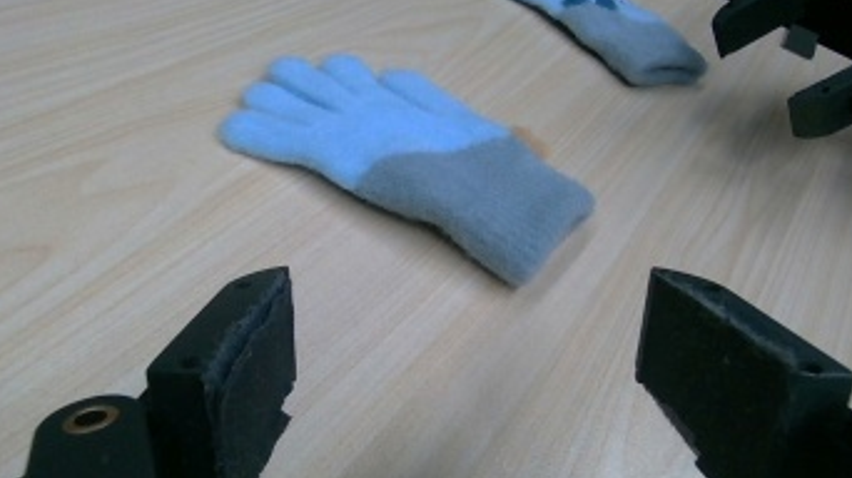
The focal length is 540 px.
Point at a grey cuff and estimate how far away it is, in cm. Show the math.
Pixel: (484, 190)
Edge pixels: (415, 155), (562, 240)
Size in pixels = sqrt((562 - 415)^2 + (240 - 155)^2) = 170 px
Actual size ≈ 5.8 cm
Depth = focal length * actual size / size in pixels = 540 * 5.8 / 170 = 18.4 cm
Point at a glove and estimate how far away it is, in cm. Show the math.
Pixel: (372, 128)
Edge pixels: (264, 82), (572, 230)
Size in pixels = sqrt((572 - 264)^2 + (230 - 82)^2) = 342 px
Actual size ≈ 13.1 cm
Depth = focal length * actual size / size in pixels = 540 * 13.1 / 342 = 20.7 cm
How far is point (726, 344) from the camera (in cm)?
7.8
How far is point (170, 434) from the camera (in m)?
0.065
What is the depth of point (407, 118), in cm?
20.7
